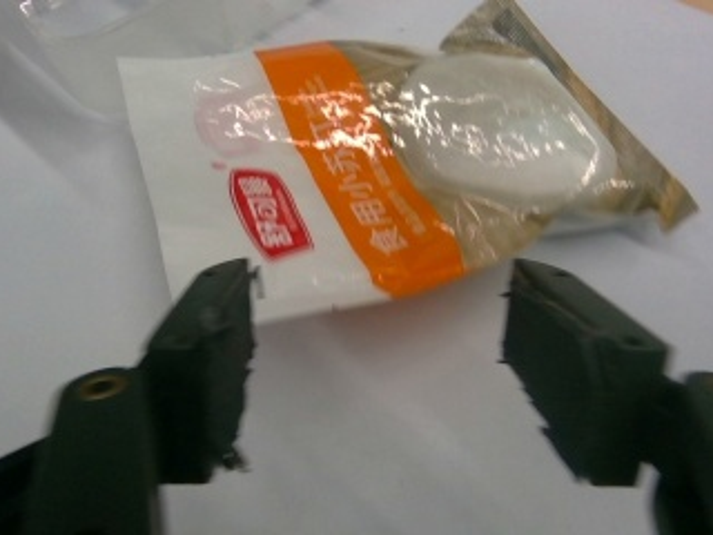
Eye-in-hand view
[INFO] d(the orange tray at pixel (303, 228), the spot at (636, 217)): not found
[INFO] packet position in the image: (391, 168)
